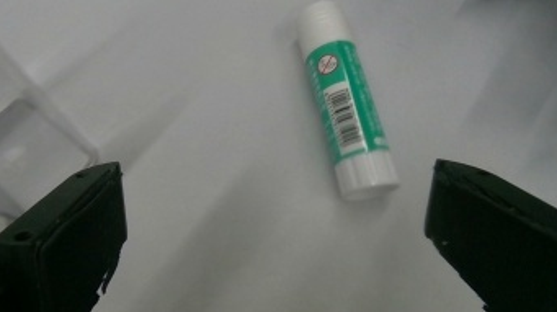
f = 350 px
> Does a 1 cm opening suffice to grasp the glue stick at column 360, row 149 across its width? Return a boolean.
False
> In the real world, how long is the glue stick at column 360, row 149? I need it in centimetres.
10.0 cm.
